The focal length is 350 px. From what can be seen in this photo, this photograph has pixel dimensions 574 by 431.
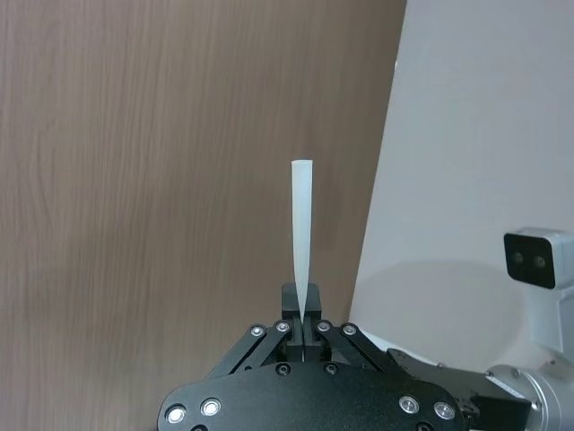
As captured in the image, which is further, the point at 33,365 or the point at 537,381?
the point at 33,365

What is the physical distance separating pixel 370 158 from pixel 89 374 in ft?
2.104

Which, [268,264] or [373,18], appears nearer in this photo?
[268,264]

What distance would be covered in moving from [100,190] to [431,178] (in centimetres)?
63.0

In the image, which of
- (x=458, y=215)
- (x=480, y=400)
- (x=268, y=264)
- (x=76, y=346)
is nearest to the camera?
(x=480, y=400)

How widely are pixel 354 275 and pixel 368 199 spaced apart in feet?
0.609

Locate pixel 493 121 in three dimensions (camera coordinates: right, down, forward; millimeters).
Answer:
(392, -181, 661)

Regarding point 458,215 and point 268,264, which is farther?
point 458,215

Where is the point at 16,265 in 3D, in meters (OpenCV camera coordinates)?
(-0.236, 0.042, 0.306)

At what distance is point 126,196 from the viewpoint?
14.52 inches

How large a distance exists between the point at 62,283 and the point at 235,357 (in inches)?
10.74

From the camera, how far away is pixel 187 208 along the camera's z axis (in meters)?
0.433

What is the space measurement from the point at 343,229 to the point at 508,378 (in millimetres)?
490

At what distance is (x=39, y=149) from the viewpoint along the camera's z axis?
30.0 cm

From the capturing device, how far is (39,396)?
347mm

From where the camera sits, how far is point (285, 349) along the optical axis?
15.6cm

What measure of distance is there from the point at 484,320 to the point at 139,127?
712 mm

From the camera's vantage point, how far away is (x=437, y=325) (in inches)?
29.95

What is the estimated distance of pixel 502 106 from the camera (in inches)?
25.59

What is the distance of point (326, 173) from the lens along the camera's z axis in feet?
2.147

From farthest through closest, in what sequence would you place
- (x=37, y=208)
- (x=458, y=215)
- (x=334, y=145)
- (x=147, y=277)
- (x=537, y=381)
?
(x=458, y=215)
(x=334, y=145)
(x=147, y=277)
(x=37, y=208)
(x=537, y=381)

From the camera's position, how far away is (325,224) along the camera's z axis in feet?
2.276

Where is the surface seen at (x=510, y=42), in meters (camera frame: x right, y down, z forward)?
(0.408, -0.317, 0.634)
